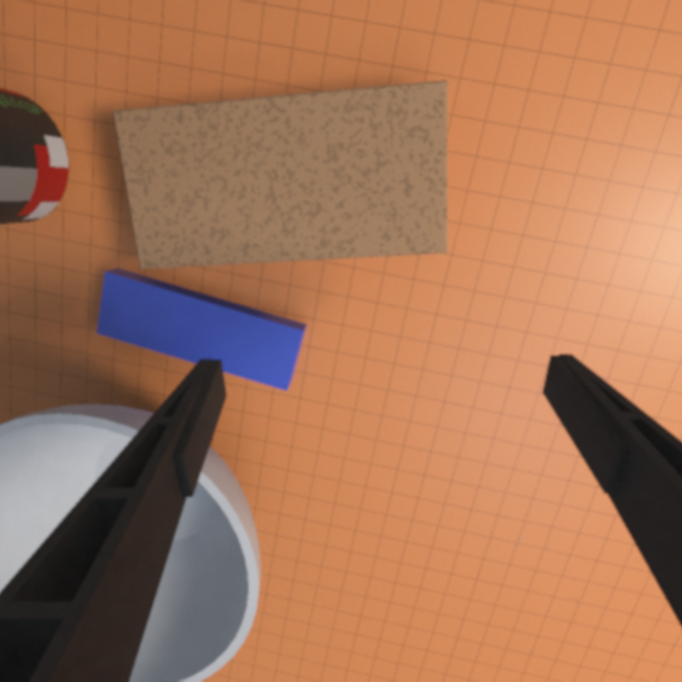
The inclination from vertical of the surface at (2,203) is 0°.
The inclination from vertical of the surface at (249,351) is 90°.
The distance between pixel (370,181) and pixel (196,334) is 10 centimetres.
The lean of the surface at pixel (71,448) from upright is 38°.
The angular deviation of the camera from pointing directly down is 17°.
